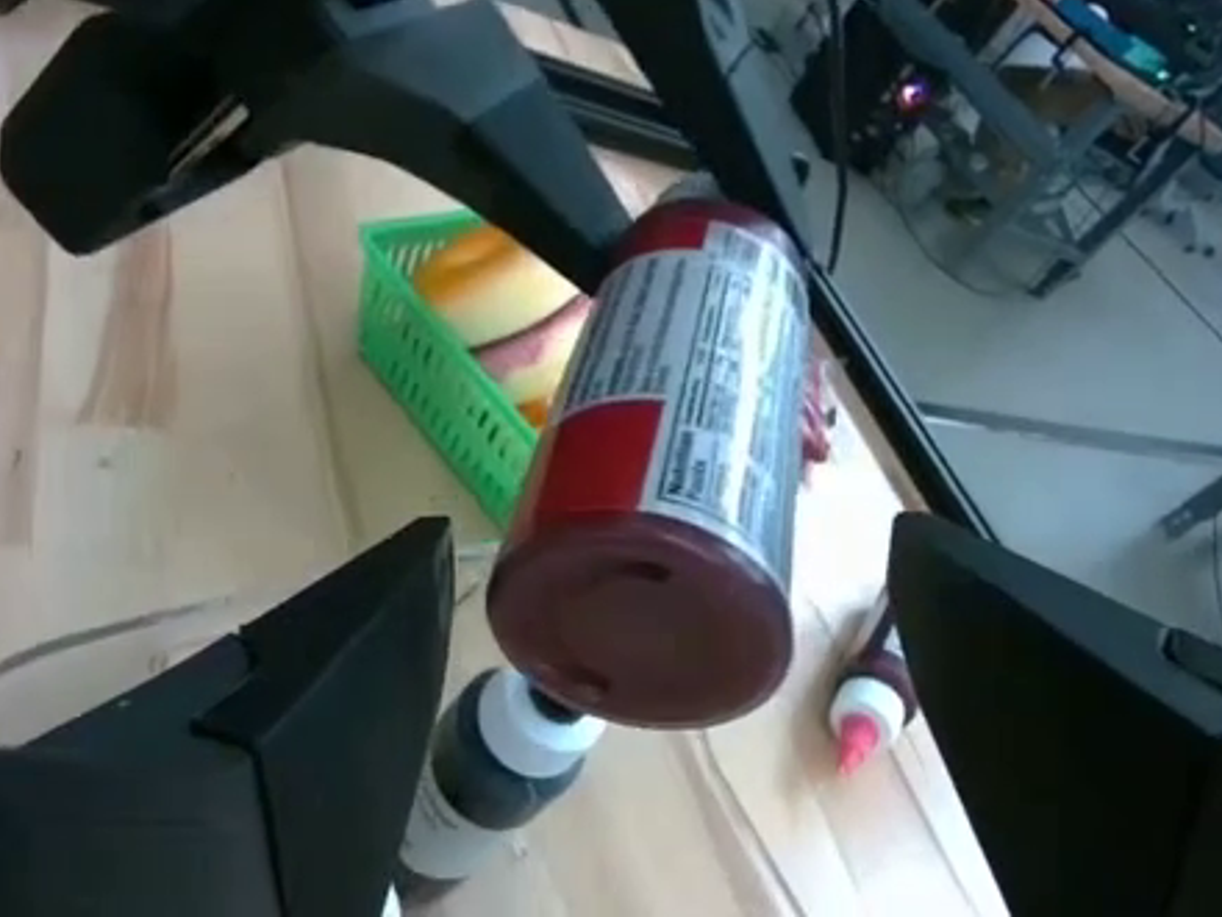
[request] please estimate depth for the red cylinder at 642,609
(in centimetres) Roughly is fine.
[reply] That's 10 cm.
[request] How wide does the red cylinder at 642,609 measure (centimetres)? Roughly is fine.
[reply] Approximately 3 cm.
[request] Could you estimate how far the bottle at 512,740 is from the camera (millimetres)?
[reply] The camera is 202 mm from the bottle at 512,740.
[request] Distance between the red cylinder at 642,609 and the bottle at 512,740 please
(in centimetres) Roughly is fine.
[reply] Close to 12 cm.
